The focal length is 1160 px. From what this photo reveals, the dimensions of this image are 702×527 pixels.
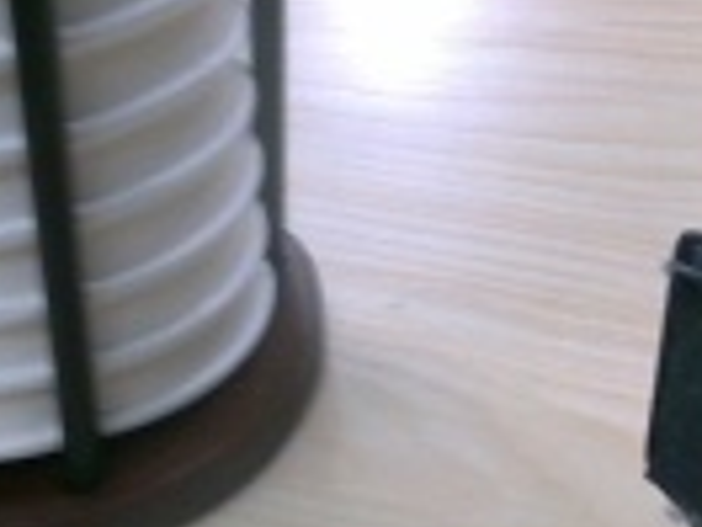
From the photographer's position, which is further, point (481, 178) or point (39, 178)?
point (481, 178)

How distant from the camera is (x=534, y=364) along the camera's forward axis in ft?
0.738

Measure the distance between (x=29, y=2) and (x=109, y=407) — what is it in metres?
0.073

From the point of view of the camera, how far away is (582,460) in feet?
0.672

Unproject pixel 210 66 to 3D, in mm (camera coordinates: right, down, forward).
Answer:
(-22, -30, 175)

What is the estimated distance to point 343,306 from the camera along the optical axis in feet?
0.799

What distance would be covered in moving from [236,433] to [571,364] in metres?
0.066

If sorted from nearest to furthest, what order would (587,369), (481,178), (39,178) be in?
(39,178) < (587,369) < (481,178)

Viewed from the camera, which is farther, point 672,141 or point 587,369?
point 672,141

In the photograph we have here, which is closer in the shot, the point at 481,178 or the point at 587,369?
the point at 587,369

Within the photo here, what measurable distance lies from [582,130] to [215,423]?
5.50 inches

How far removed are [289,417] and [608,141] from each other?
12.4 centimetres

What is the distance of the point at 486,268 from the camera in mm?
251

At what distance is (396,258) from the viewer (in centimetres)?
25.7

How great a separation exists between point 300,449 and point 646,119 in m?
0.138

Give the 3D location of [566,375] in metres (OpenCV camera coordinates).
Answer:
(0.038, 0.020, 0.223)

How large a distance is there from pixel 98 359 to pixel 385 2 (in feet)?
0.730

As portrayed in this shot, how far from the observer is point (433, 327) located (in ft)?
0.776

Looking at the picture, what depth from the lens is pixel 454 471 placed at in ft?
0.668

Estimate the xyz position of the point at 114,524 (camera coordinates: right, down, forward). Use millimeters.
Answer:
(-39, 43, 186)

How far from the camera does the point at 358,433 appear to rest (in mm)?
212

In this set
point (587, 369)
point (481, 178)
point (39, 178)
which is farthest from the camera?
point (481, 178)

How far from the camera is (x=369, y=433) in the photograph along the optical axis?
21.2cm
